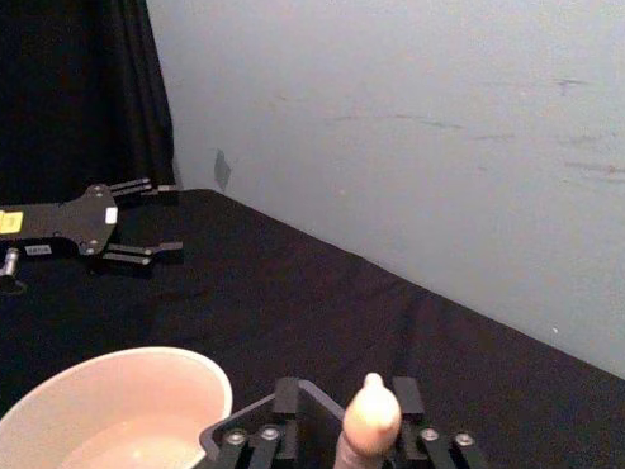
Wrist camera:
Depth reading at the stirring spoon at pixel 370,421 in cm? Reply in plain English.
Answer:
In camera coordinates, the stirring spoon at pixel 370,421 has a depth of 13.7cm.
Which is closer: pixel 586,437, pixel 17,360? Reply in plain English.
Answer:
Depth-wise, of pixel 586,437 and pixel 17,360, the nearer is pixel 586,437.
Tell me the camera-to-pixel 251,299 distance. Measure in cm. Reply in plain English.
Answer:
Along the camera's viewing axis, pixel 251,299 is 53.8cm out.
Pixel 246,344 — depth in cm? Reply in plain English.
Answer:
Measured from the camera, pixel 246,344 is 46.2cm away.
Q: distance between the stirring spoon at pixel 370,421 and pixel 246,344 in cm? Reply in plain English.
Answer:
Straight-line distance, the stirring spoon at pixel 370,421 to pixel 246,344: 33.8cm.
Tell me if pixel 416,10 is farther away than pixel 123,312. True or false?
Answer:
false
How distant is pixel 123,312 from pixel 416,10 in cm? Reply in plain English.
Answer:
Pixel 416,10 and pixel 123,312 sit about 41.9cm from each other.
